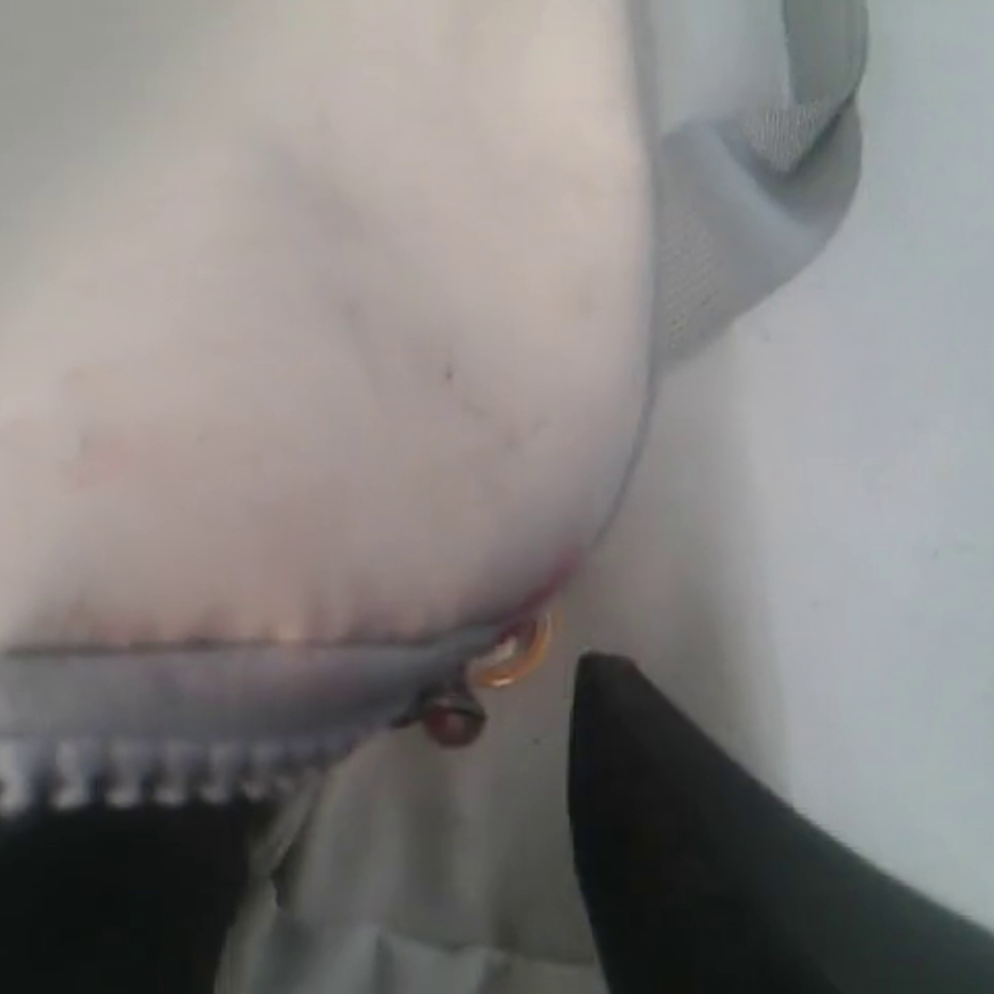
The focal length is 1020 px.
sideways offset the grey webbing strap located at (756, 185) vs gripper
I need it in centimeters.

right by 7.7 cm

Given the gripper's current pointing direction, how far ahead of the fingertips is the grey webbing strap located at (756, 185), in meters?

0.128 m

